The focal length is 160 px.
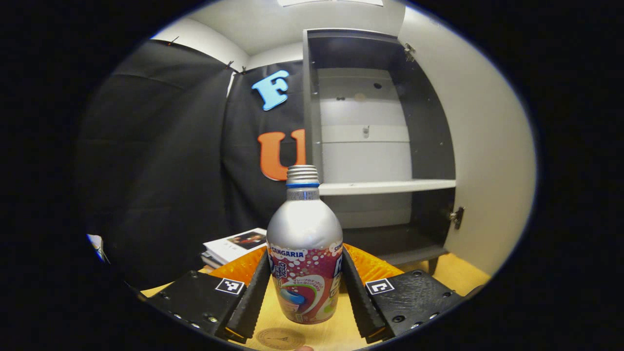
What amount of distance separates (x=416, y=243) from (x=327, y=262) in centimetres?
38.2

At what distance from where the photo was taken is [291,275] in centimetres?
9.3

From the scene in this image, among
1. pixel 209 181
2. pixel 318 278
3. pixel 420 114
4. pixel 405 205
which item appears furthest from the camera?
pixel 209 181

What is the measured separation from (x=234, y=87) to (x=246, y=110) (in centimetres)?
28.2

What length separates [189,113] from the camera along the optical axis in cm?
58.6

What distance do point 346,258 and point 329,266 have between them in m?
0.023

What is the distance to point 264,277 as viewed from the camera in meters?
0.097

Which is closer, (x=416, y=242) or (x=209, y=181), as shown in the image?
(x=416, y=242)

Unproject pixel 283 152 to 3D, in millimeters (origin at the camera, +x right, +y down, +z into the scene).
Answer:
(-128, -132, 745)

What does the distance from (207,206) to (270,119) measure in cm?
64.4

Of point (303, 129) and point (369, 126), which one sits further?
point (303, 129)

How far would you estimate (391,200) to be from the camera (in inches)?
19.12

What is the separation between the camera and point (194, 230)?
599mm

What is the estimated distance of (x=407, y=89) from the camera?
41.4 centimetres

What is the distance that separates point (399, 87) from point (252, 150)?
2.613 feet

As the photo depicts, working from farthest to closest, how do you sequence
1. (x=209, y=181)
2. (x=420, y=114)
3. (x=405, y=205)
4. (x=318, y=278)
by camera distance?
(x=209, y=181) > (x=405, y=205) > (x=420, y=114) > (x=318, y=278)

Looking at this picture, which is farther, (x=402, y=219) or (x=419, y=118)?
(x=402, y=219)

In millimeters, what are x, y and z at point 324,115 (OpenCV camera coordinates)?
(56, -269, 564)

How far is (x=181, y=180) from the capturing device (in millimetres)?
574

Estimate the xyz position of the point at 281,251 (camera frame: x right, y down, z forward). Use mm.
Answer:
(-20, 59, 96)

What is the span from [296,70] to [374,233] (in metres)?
1.151

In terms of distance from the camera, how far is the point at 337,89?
55.3cm

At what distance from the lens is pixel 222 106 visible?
2.519ft
